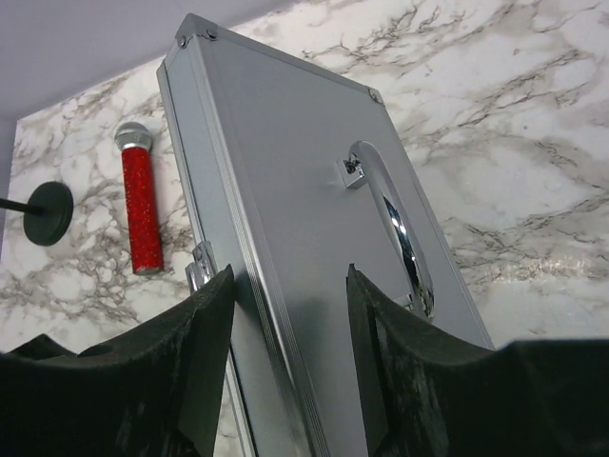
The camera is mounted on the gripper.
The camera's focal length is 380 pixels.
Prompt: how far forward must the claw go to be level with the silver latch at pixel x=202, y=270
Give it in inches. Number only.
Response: 0.5

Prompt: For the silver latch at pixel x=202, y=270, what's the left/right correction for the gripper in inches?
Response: left: 1.6

